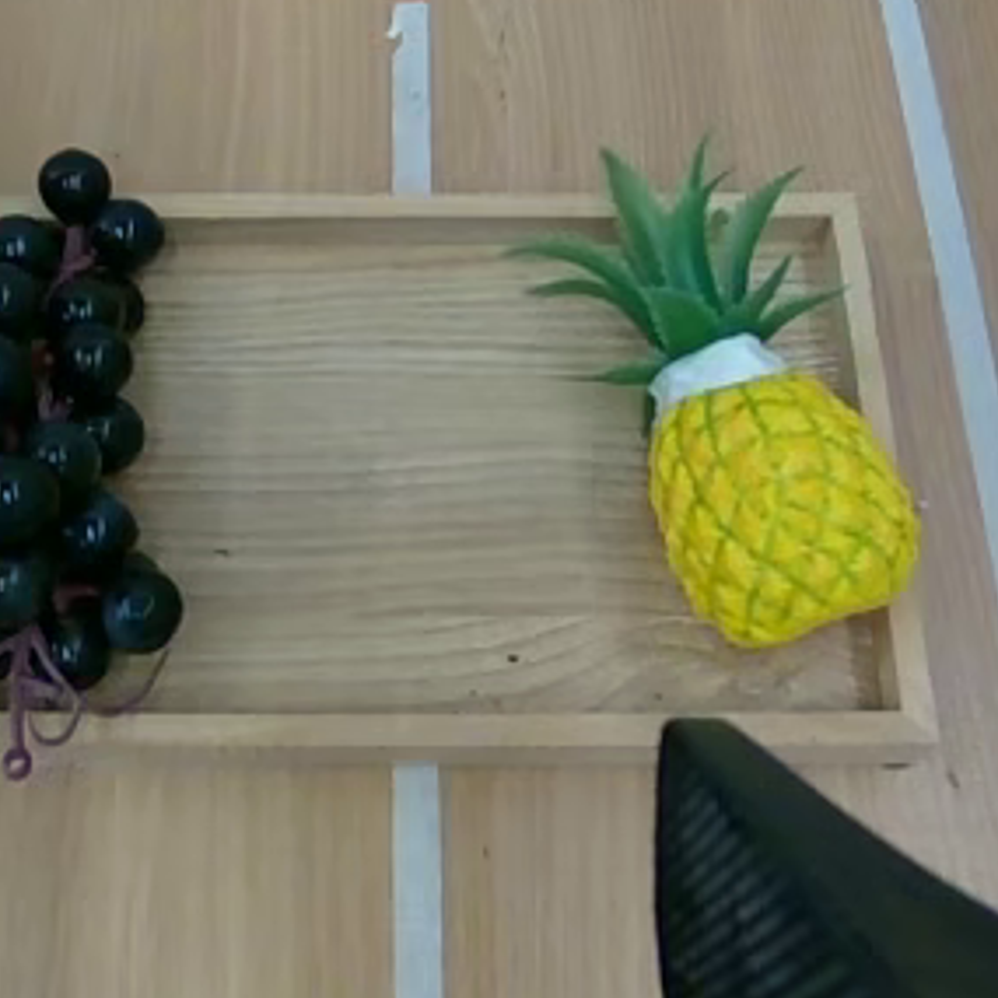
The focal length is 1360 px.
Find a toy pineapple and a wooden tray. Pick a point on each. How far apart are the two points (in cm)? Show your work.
Toy pineapple: at (786, 509), depth ≈ 31.3 cm
Wooden tray: at (390, 499), depth ≈ 37.5 cm
Offset in the image plane ≈ 9.3 cm
Depth offset = 37.5 - 31.3 = 6.2 cm
Total distance = √(offset in the image plane² + depth offset²) = √(9.3² + 6.2²) = 11.2 cm
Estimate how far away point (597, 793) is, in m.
0.349
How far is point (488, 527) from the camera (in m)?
0.372
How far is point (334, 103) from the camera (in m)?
0.440
